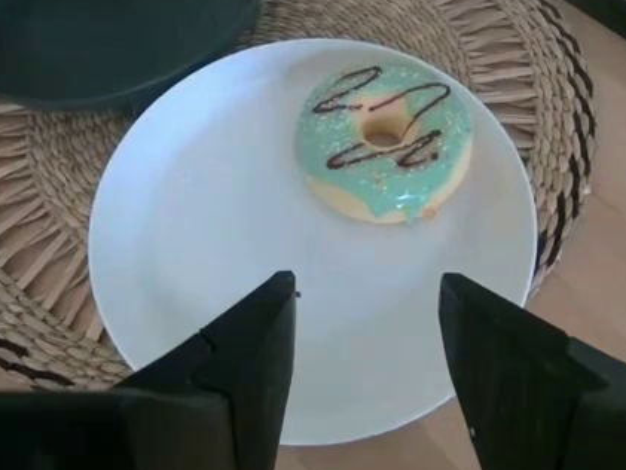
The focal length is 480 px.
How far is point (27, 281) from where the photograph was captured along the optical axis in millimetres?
236

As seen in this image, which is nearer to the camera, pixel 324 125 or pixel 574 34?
pixel 324 125

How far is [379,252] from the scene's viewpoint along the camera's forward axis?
8.73 inches

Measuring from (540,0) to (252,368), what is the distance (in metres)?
0.31

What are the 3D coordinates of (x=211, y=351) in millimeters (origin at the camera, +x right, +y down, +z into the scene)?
(-14, 17, 71)

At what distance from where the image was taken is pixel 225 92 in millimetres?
255

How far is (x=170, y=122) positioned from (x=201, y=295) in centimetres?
9.0

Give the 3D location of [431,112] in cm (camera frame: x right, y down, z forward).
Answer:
(5.4, -5.6, 21.8)

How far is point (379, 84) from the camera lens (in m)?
0.23

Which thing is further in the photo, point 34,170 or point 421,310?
point 34,170

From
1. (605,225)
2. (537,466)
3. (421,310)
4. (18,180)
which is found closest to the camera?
(537,466)

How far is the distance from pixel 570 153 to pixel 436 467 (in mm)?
164

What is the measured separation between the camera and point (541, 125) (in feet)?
0.82

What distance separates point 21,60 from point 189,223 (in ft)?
0.52

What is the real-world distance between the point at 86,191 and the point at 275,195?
0.10 meters

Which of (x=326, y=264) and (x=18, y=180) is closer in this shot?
(x=326, y=264)

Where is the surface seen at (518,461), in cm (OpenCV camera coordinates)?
(3.2, 3.5, 7.5)

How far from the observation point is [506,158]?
0.711 ft

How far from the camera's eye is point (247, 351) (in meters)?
0.07

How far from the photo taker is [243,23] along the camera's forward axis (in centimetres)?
25.7

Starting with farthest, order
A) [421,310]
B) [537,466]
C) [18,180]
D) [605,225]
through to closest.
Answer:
[18,180] → [605,225] → [421,310] → [537,466]

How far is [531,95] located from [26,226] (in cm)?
27.5

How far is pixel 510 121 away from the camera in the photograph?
0.829ft
